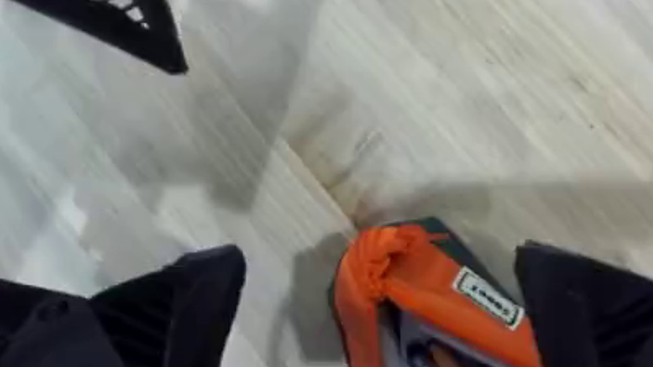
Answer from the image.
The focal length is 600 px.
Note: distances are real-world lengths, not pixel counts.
How far does pixel [71, 310] sit from pixel [435, 279]? Roughly is fine.
Answer:
17 centimeters.
Could you work out the distance between pixel [153, 256] and pixel [15, 77]? Roughly is fine.
Answer:
14 centimeters.
which is deeper pixel [71, 310] or pixel [15, 77]
Answer:
Pixel [15, 77].
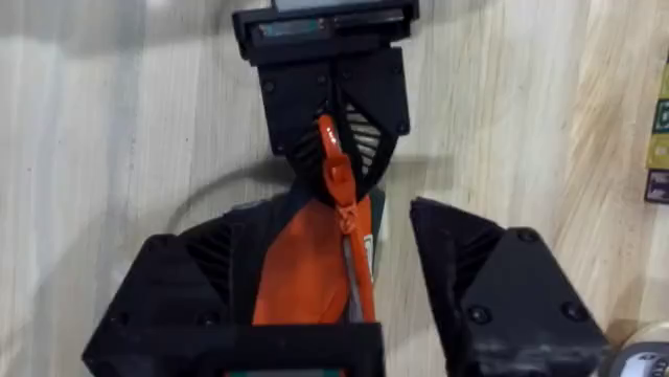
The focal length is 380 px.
How far does pixel [239, 88] sit from pixel [67, 303]? Roughly is fine.
Answer:
23 centimeters.
Could you work out the distance between pixel [117, 209] and pixel [166, 61]? Roughly is fine.
Answer:
13 centimeters.
